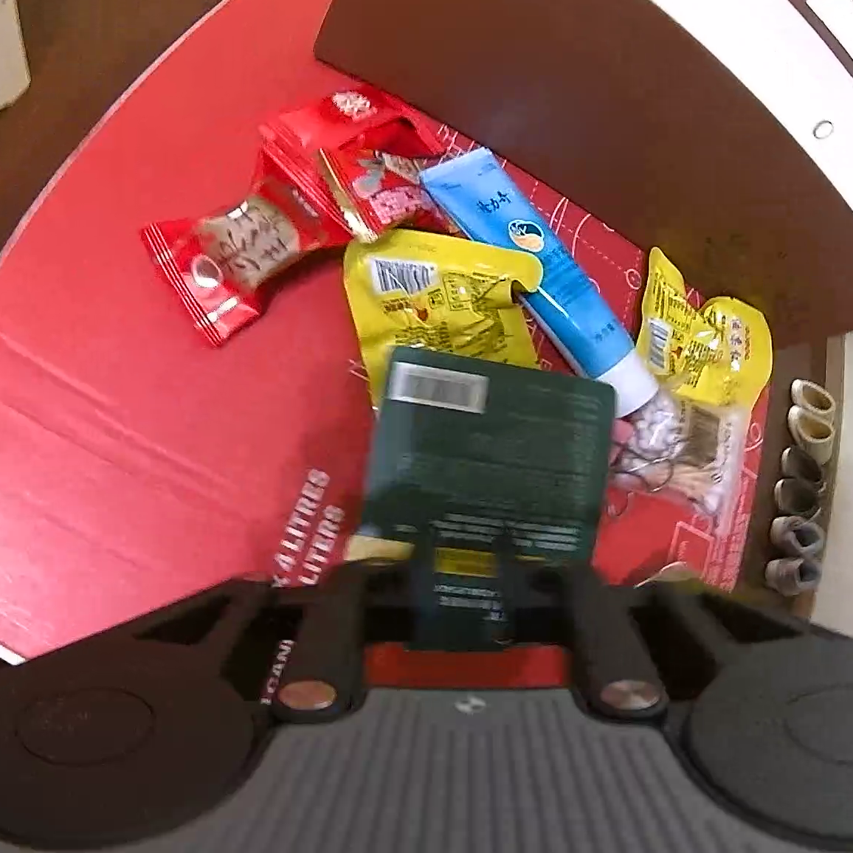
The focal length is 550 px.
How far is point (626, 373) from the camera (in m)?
0.235
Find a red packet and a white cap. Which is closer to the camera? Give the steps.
Red packet: at (215, 261), depth ≈ 18.5 cm
White cap: at (633, 381), depth ≈ 23.6 cm
Comparison: 18.5 < 23.6
Closer to the camera: red packet
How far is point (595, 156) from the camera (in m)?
0.236
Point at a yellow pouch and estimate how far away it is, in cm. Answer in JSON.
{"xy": [432, 291], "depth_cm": 20.1}
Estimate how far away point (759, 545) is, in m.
1.412
